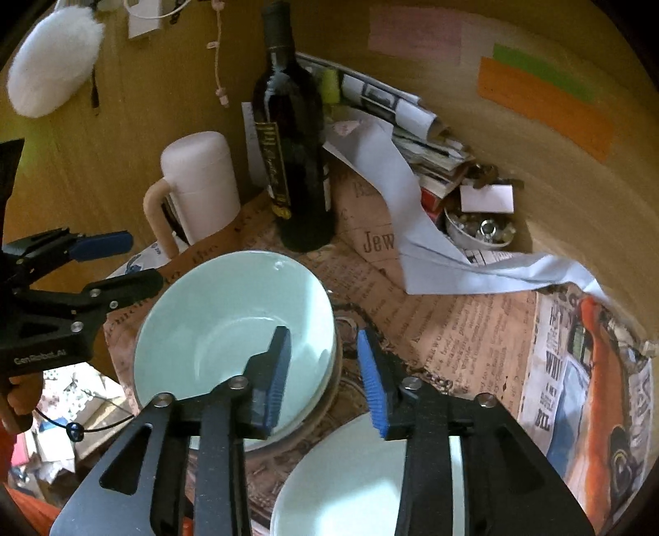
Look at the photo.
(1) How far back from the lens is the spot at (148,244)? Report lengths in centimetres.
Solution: about 28.7 cm
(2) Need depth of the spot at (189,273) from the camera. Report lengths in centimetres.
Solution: about 18.1 cm
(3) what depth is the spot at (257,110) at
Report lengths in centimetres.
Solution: about 20.5 cm
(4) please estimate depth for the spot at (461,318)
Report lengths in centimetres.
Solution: about 23.5 cm
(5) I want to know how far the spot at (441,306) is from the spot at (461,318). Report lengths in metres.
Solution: about 0.026 m
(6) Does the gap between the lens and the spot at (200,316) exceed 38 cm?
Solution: no
